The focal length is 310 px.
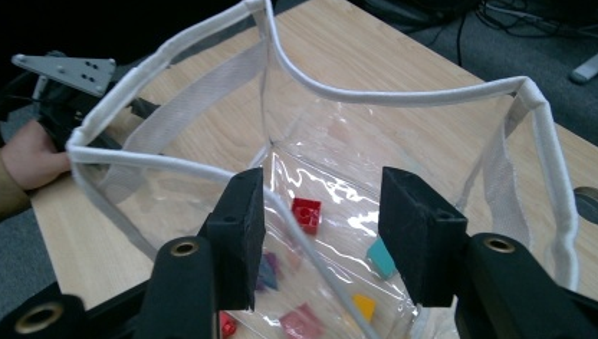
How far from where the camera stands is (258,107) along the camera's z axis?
1.488 ft

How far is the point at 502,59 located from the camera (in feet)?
4.74

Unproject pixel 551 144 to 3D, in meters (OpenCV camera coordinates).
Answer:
(0.120, -0.012, 0.148)

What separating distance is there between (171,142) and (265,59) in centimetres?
21.8

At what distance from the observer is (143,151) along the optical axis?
22.1 centimetres

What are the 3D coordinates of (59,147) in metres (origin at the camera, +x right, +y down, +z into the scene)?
(-0.290, -0.027, 0.373)

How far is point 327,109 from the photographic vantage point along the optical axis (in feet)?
1.46

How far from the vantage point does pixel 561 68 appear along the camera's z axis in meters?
1.40

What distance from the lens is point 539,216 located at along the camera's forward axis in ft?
1.14

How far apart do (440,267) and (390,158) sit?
1.101 feet

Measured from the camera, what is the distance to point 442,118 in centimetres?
42.9

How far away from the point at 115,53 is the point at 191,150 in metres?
1.11

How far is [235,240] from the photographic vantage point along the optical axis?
70 mm

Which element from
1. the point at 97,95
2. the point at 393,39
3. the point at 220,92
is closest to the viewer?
the point at 220,92

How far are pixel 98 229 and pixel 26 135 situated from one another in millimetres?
137

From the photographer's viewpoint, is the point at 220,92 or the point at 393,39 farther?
the point at 393,39

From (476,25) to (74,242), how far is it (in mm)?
1883

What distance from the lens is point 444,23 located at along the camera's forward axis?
1.60m

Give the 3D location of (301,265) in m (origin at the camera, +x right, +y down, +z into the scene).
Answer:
(0.002, 0.101, 0.328)

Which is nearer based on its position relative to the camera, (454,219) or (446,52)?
(454,219)

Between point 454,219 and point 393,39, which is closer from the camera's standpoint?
point 454,219

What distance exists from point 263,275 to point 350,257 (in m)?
0.09

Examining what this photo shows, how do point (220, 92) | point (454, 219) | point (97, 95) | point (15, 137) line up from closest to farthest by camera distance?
point (454, 219)
point (220, 92)
point (97, 95)
point (15, 137)
